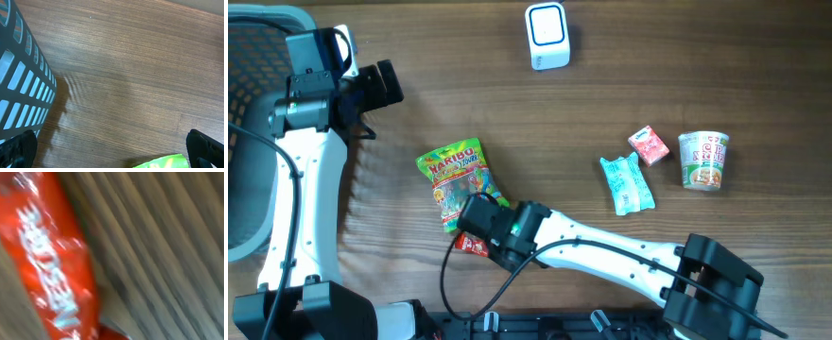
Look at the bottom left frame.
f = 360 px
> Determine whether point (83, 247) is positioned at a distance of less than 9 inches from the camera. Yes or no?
Yes.
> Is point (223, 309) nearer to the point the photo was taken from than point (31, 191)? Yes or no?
No.
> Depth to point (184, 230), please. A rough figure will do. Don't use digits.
Five inches.
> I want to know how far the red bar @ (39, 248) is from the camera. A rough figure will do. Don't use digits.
Five inches.
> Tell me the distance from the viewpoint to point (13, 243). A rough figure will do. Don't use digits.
Five inches.
